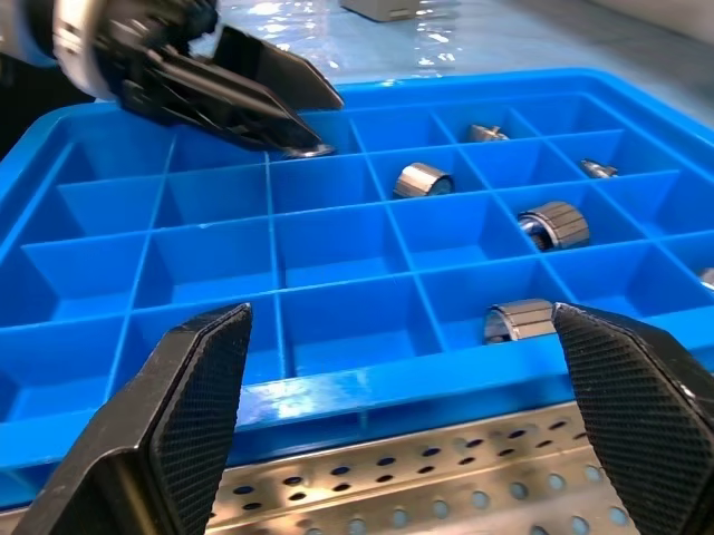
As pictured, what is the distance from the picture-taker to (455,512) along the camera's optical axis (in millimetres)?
151

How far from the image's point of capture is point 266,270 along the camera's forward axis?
21.5 cm

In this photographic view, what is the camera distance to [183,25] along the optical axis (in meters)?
0.18

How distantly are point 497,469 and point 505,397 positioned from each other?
0.05m

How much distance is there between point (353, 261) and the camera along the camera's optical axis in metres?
0.22

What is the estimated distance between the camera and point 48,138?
233mm

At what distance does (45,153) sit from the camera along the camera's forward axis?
228 millimetres

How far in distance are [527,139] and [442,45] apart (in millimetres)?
349

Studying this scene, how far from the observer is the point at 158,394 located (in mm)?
63

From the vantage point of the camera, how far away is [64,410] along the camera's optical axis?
0.534 ft

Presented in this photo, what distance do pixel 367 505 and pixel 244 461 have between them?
5.2cm

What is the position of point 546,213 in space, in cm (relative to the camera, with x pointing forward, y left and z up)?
(20.8, -9.3, 2.7)

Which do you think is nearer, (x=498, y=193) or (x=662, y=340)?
(x=662, y=340)

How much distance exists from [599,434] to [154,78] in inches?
7.47

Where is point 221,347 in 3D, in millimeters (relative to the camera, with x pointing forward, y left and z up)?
(82, 24, -14)

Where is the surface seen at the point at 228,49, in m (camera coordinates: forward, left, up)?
(0.214, 0.059, 0.109)

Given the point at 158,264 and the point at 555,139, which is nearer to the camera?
the point at 158,264

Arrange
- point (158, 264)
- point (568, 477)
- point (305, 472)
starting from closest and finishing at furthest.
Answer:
point (305, 472) < point (568, 477) < point (158, 264)

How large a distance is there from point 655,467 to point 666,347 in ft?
0.06

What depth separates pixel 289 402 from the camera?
4.51 inches

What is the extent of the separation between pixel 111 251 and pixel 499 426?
0.17 m

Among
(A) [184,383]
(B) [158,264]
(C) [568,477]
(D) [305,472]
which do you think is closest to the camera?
(A) [184,383]

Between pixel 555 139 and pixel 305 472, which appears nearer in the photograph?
pixel 305 472
